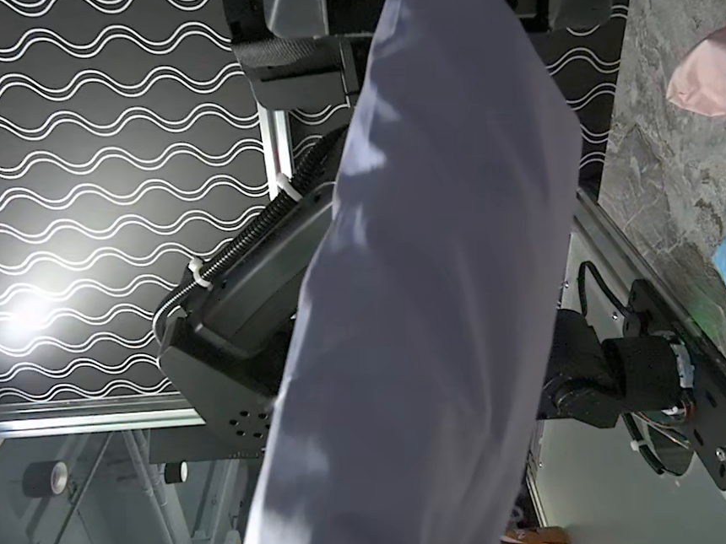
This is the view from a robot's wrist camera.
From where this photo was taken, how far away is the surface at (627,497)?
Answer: 63.1 cm.
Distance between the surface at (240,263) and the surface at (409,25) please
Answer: 29.2 cm.
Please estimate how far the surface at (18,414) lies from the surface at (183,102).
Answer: 51.8 cm.
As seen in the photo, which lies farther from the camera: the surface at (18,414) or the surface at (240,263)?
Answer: The surface at (18,414).
